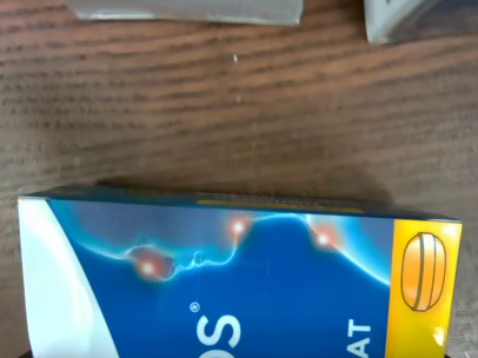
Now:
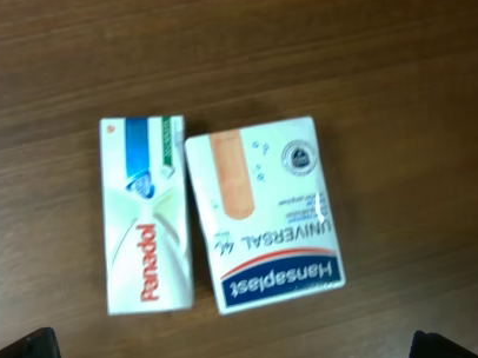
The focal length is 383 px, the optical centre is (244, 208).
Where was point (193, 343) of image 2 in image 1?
[281, 154]
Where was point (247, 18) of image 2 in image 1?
out of view
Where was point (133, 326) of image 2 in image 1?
[125, 89]
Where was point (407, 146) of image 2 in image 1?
out of view
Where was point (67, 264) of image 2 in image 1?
out of view
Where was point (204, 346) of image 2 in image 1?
[308, 168]
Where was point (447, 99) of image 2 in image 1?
out of view
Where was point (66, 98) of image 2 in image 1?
out of view
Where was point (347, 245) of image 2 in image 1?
out of view
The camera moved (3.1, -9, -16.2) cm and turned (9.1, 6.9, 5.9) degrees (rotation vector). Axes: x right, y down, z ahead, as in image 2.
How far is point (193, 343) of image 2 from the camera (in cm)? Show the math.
Match in image 1: (281, 154)
Lens distortion: small
Without the rotation = (281, 154) rotated by (-9.1, -6.9, -5.9) degrees = (232, 214)
Parallax in y = 214 - 343 = -129 px
Pixels from centre = 214 - 208 = 6 px
Depth = (focal length × move down - pixels from centre × move ahead) / parallax = (383 × (-9) - 6 × (-16.2)) / (-129) = (-3447 - (-97.2)) / (-129) = -3349.8 / (-129) = 26.0 cm
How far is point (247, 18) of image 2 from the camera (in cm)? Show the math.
Match in image 1: out of view, so can't triangulate
Estimated depth ≈ 26.9 cm
